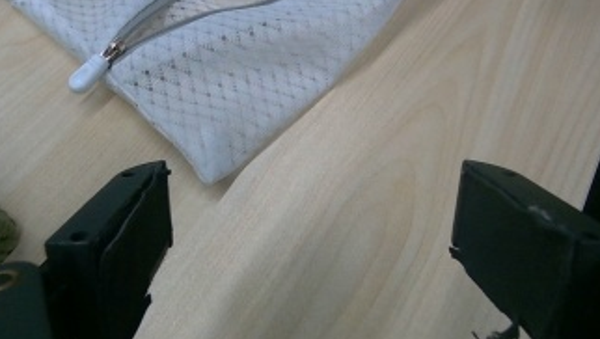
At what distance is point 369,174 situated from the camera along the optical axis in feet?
0.524

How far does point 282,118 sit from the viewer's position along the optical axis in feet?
0.547

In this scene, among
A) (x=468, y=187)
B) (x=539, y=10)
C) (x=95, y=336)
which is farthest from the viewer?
(x=539, y=10)

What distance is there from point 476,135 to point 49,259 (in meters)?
0.155

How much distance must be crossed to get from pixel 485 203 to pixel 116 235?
0.072 metres

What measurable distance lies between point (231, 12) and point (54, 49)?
89 mm

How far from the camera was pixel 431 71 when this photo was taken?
0.180 m

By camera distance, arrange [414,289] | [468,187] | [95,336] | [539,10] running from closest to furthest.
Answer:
[95,336] → [468,187] → [414,289] → [539,10]

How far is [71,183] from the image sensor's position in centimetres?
15.9

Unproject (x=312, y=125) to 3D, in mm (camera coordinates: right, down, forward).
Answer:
(5, -18, 169)

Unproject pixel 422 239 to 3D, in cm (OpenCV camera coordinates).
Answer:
(4.4, 2.5, 14.9)

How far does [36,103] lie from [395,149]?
0.159 m

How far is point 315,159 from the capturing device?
163mm

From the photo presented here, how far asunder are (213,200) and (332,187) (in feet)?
0.152

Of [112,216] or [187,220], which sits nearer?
[112,216]

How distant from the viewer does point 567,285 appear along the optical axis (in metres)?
0.066

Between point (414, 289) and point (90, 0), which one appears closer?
point (414, 289)

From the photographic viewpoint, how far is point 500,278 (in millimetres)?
82

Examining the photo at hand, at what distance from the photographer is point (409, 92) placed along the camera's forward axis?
176 millimetres

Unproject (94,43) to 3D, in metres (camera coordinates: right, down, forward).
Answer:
(-0.094, -0.057, 0.178)

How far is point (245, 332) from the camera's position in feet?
0.448

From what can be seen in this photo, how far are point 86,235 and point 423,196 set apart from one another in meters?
0.121

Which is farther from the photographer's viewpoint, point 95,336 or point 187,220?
point 187,220
